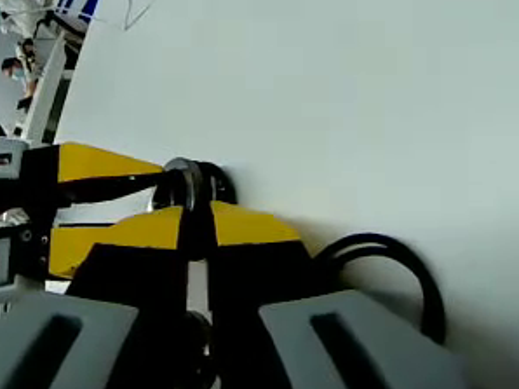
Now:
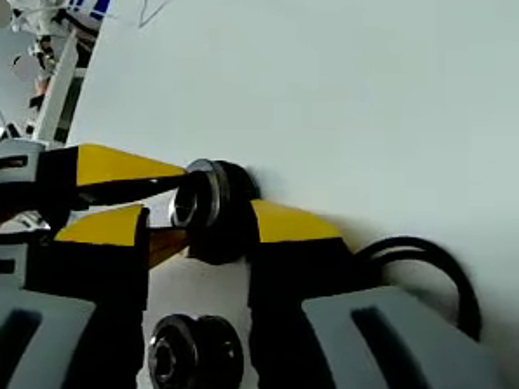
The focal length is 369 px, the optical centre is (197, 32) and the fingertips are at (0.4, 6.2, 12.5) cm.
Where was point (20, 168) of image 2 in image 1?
[4, 165]
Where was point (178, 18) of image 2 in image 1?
[163, 19]
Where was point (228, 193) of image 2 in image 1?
[203, 192]
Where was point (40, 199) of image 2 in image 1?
[25, 196]
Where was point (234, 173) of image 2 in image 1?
[209, 172]
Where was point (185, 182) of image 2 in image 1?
[163, 180]
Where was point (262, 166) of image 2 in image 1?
[237, 165]
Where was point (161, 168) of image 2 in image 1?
[139, 166]
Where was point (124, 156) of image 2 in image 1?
[104, 154]
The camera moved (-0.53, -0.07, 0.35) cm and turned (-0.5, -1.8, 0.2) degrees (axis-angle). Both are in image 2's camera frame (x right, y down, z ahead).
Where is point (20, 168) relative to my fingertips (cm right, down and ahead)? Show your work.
Match in image 1: (4, 165)
Lens distortion: too large to triangulate
Depth ≈ 15.5 cm
Right of the camera ≈ -8.5 cm
Down from the camera ≈ 6.5 cm
Offset = (right, down, depth) - fingertips = (-8.5, 6.5, 15.5) - (0.4, 6.2, 12.5) = (-8.9, 0.3, 3.0) cm
Between the fingers? no
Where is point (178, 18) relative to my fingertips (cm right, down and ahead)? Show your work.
Match in image 1: (163, 19)
Lens distortion: small
Without the rotation = (163, 19) rotated by (0.5, 1.8, -0.2) degrees = (175, 16)
Parallax in x = 175 - 178 = -3 px, too small to triangulate
Depth ≈ 31.8 cm
Right of the camera = (x - centre x) · depth / focal length = (178 - 197) · 31.8 / 369 = -1.6 cm
Down from the camera = (y - centre y) · depth / focal length = (18 - 32) · 31.8 / 369 = -1.2 cm
Offset = (right, down, depth) - fingertips = (-1.6, -1.2, 31.8) - (0.4, 6.2, 12.5) = (-2.0, -7.4, 19.3) cm
Between the fingers? no
